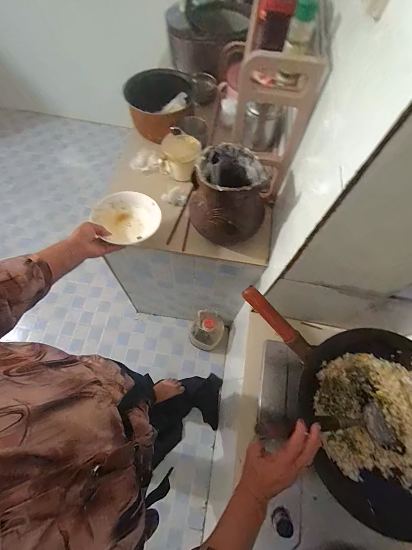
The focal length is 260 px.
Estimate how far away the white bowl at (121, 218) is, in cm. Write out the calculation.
Edges: (89, 218), (161, 218)
Real size ~ 19.2 cm
Apparent size = 161 - 89 = 72 px
Distance = focal length * real size / apparent size = 260 * 19.2 / 72 = 69.3 cm
